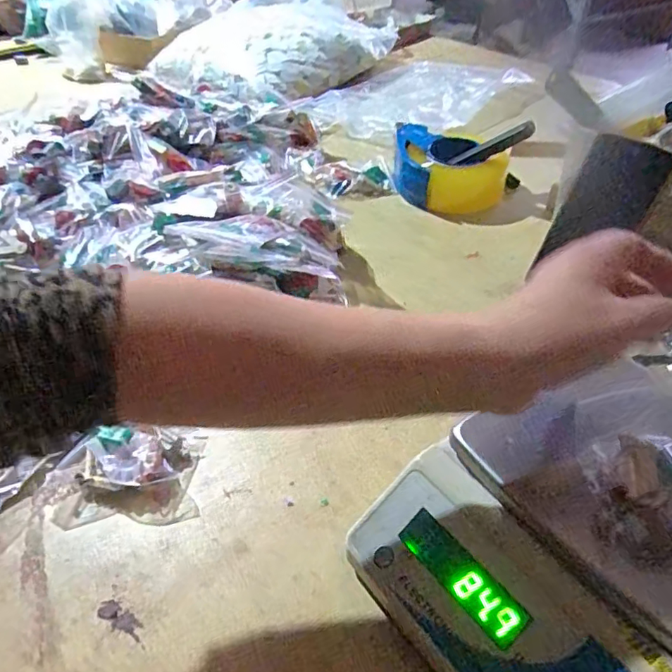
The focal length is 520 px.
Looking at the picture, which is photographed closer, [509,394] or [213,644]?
[509,394]

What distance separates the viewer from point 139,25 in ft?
3.98

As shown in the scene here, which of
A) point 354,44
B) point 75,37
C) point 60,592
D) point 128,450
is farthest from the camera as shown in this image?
point 75,37

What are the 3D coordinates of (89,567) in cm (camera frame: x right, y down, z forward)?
(-17.0, 15.9, 36.0)

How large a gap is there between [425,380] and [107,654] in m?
0.26

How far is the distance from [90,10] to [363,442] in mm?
1313

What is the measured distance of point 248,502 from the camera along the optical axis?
392mm

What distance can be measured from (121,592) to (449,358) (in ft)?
0.88

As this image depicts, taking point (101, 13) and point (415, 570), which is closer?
point (415, 570)

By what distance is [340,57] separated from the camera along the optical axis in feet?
3.32

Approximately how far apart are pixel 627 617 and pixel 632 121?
0.51m

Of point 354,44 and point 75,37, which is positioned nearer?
point 354,44

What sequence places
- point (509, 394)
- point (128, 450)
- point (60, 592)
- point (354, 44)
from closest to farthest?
point (509, 394) → point (60, 592) → point (128, 450) → point (354, 44)

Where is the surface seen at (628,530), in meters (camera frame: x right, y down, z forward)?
(0.155, 0.103, 0.277)

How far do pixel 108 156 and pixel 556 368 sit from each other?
1.988ft

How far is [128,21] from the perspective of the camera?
119.5cm

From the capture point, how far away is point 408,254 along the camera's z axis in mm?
642

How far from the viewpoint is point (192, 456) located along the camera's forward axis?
42.0 cm

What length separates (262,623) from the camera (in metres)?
0.33

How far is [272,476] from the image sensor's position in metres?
0.41

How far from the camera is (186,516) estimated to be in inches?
15.15

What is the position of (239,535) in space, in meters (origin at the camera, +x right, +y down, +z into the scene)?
(-0.069, 0.142, 0.373)

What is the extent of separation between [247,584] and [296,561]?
35mm
